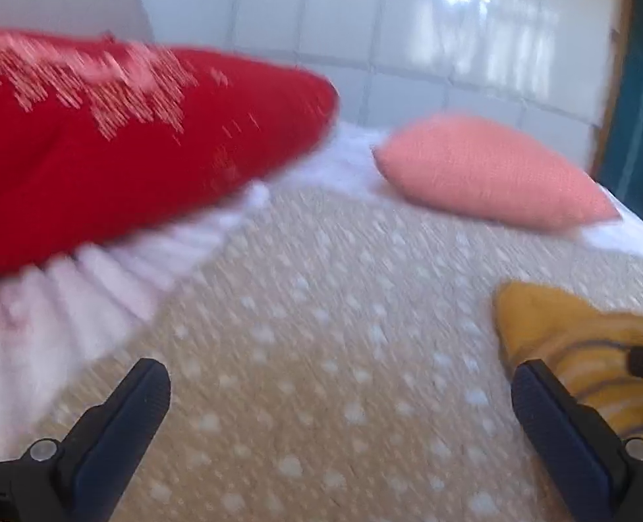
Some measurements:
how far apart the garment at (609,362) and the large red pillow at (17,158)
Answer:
Roughly 0.462 m in a straight line.
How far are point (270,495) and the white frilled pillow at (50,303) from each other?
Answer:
Straight line: 0.245 m.
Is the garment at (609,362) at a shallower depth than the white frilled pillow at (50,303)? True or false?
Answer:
True.
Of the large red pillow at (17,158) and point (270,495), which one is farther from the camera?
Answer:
The large red pillow at (17,158) is farther.
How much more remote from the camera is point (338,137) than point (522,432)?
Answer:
0.876 m behind.
